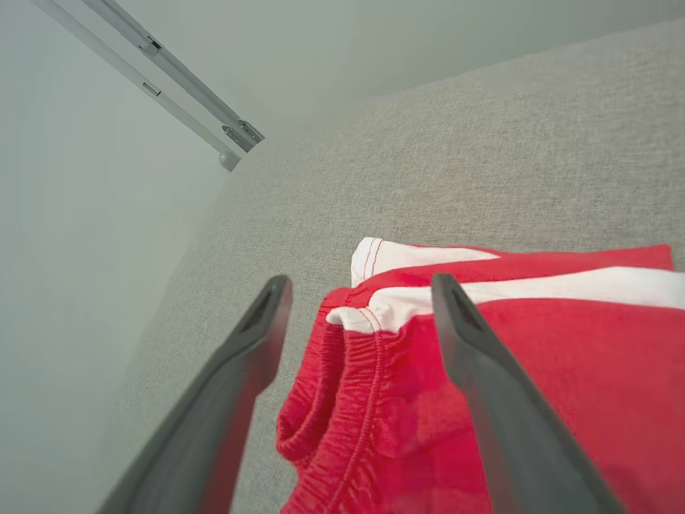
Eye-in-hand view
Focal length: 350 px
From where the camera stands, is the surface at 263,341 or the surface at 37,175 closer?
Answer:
The surface at 263,341.
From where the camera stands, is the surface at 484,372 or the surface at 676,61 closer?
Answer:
The surface at 484,372.
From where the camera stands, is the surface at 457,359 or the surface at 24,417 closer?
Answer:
The surface at 457,359.
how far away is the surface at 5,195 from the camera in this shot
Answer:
58.4 centimeters.
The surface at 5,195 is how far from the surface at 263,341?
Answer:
75.5 centimeters.
